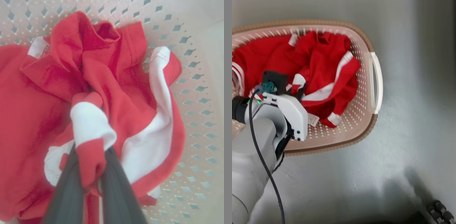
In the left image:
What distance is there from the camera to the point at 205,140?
152 mm

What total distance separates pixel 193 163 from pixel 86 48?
0.520 feet

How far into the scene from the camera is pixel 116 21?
0.516 ft

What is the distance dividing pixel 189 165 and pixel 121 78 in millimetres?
115

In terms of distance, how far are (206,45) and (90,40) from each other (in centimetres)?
9.8

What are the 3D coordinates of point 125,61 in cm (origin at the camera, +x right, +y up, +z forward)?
(1.3, 5.1, 15.6)

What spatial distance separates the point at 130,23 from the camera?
0.154 m

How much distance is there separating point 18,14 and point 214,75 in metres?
0.174

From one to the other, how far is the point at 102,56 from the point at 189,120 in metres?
0.106

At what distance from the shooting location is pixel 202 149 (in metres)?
0.156

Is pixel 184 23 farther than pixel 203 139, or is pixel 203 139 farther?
pixel 203 139

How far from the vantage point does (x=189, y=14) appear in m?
0.127

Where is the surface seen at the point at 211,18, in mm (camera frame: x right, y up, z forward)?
(75, 70, 120)

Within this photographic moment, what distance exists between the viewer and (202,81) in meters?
0.141

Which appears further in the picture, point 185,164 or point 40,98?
point 185,164

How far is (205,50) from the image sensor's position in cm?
13.1

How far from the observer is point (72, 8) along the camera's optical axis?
14.1 cm

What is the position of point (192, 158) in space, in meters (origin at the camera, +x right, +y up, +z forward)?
(0.083, -0.049, 0.163)

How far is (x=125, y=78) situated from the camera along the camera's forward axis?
0.520 ft

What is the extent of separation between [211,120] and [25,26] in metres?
0.196

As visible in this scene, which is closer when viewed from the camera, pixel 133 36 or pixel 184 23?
pixel 184 23
